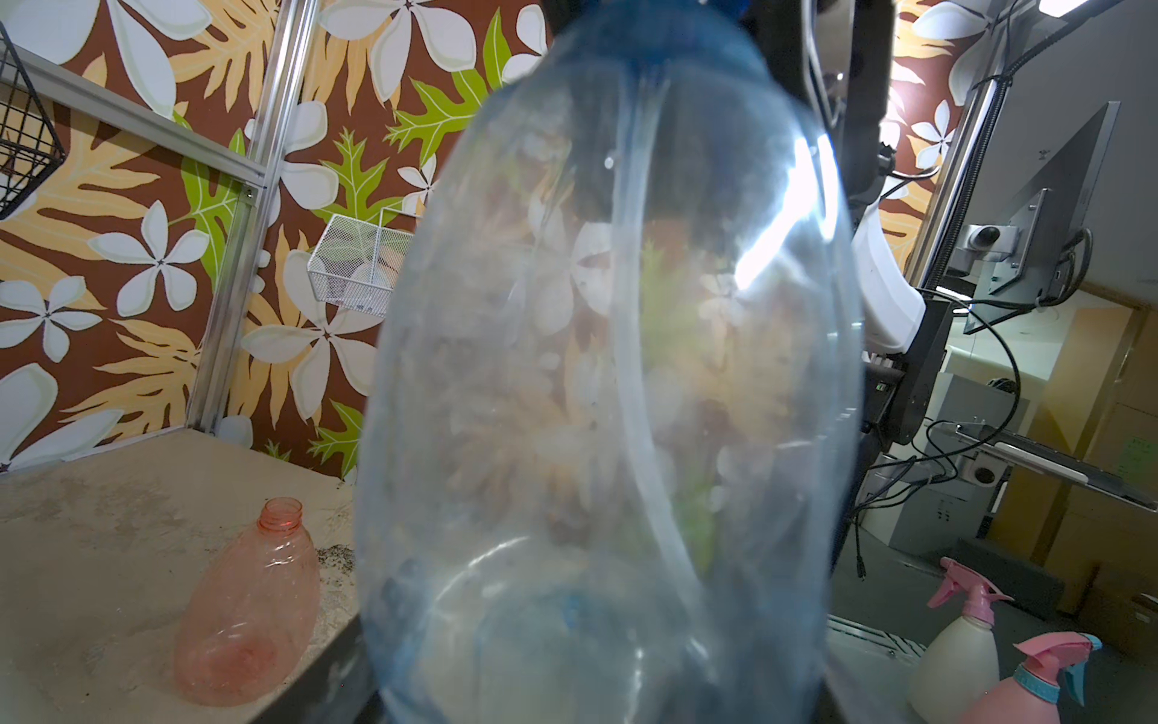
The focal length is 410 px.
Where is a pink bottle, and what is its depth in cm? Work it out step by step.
Location: (251, 614)
Edge pixels: (201, 579), (311, 634)
Span in pixels = sqrt((311 - 201)^2 + (634 - 579)^2) = 123 px
Physical span ≈ 9.4 cm
Distance = focal length * physical span / span in pixels = 410 * 9.4 / 123 = 31.3 cm
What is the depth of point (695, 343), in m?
0.077
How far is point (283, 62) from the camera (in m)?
0.621
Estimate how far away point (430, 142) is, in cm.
64.5
